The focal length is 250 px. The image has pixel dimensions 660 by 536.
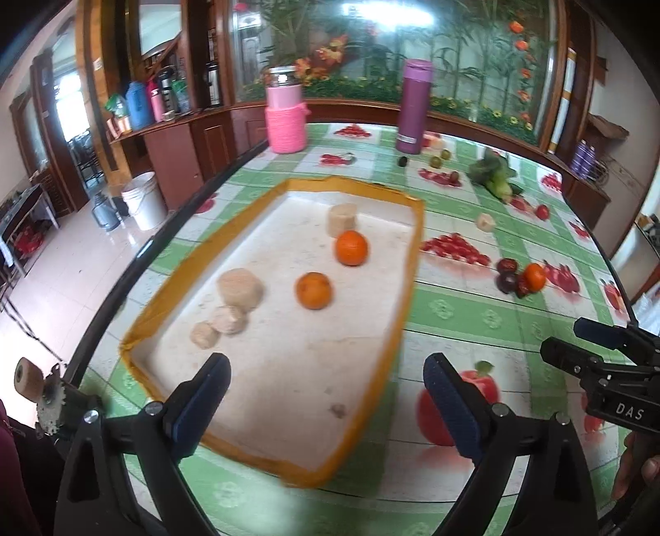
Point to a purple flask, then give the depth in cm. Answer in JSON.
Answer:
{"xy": [413, 107], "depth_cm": 40.5}

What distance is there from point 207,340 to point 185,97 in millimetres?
1678

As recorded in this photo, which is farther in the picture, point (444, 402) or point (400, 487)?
point (400, 487)

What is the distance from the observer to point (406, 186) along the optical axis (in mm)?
375

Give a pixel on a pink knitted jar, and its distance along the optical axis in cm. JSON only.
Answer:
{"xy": [286, 120], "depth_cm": 40.6}

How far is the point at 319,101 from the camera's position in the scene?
1.029 metres

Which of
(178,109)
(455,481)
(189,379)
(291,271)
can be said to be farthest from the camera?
(178,109)

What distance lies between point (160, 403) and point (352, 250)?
0.206 m

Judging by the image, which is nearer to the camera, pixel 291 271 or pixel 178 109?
pixel 291 271

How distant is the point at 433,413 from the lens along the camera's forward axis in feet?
0.530

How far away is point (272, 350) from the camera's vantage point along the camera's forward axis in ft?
0.646

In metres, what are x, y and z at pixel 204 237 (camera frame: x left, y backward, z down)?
(0.155, -0.294, -0.060)

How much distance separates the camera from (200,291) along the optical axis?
0.234 meters

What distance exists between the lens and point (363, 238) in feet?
0.814

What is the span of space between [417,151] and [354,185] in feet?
0.996

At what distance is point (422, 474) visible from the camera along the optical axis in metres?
0.132

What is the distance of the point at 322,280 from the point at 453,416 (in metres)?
0.154

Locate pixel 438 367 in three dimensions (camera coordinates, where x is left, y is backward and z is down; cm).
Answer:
(-4.7, -9.4, 3.4)

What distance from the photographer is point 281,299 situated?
23.1 cm
